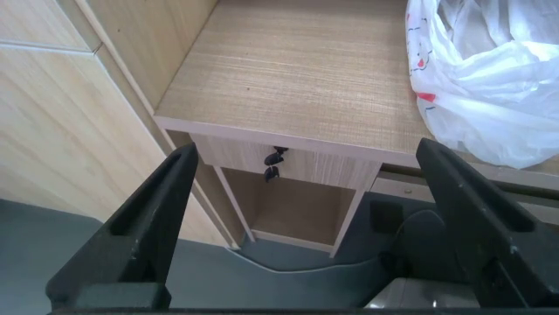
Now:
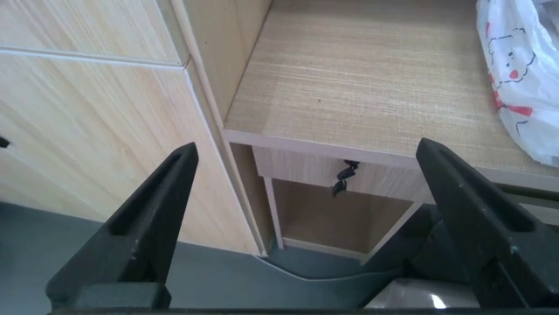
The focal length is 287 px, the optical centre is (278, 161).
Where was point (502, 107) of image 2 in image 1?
[416, 94]
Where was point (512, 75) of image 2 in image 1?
[419, 64]
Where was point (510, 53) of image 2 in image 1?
[420, 43]
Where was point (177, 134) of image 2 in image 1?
[111, 121]
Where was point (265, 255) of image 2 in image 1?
[236, 247]
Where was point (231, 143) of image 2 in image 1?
[168, 131]
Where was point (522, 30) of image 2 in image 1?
[425, 20]
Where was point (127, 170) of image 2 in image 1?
[79, 158]
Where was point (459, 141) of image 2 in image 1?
[375, 126]
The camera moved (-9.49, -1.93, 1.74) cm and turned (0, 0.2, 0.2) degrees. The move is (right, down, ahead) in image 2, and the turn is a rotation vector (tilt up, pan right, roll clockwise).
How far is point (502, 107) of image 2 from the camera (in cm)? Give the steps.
Match in image 1: (416, 94)
Lens distortion: small
Without the rotation = (416, 94) rotated by (0, -0.2, -0.2) degrees = (415, 94)
Disparity in x = 415 - 502 = -87 px
Pixels from centre = 415 - 278 = 137 px
Depth = (focal length * move right - pixels from centre * move ahead) / disparity = (287 * (-9.49) - 137 * 1.74) / (-87) = (-2723.63 - 238.38) / (-87) = -2962.01 / (-87) = 34.0 cm
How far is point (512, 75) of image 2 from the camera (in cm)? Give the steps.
Match in image 1: (419, 64)
Lens distortion: small
Without the rotation = (419, 64) rotated by (0, -0.2, -0.2) degrees = (417, 64)
Disparity in x = 417 - 512 = -95 px
Pixels from centre = 417 - 278 = 139 px
Depth = (focal length * move right - pixels from centre * move ahead) / disparity = (287 * (-9.49) - 139 * 1.74) / (-95) = (-2723.63 - 241.86) / (-95) = -2965.49 / (-95) = 31.2 cm
